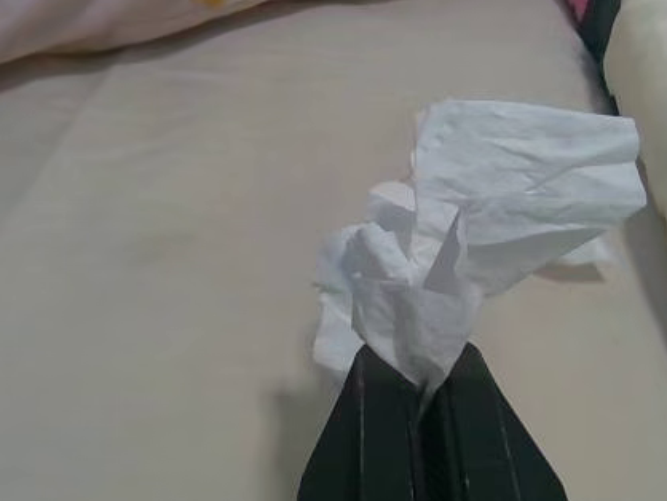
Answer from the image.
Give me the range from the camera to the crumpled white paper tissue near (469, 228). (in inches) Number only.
3.5

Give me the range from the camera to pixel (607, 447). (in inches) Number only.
7.4

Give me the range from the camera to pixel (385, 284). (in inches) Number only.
3.6

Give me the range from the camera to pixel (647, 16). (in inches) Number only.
11.7

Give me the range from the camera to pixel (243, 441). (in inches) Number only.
7.3

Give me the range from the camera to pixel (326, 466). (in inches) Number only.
2.9

